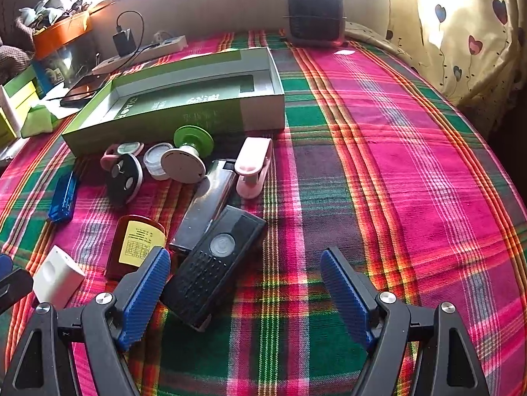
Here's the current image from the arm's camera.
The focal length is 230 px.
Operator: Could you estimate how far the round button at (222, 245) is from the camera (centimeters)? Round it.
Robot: 11cm
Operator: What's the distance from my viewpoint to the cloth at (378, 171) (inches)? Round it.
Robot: 6in
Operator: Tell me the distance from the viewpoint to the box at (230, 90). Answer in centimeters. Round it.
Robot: 26cm
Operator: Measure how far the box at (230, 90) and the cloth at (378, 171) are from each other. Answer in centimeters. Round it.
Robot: 19cm
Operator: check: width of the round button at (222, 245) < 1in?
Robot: yes
